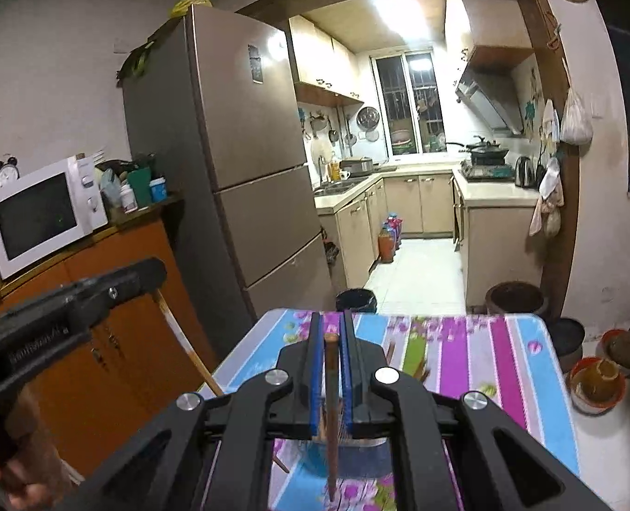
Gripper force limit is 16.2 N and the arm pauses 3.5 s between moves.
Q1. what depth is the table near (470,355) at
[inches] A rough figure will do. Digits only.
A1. 20

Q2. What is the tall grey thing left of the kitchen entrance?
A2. It is a refrigerator.

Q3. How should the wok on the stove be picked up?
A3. By its handle, once cool

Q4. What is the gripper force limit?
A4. The gripper force limit is 16.2 N.

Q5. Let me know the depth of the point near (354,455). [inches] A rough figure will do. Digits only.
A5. 12

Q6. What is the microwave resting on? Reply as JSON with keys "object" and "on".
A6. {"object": "microwave", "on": "orange-brown wooden cabinet"}

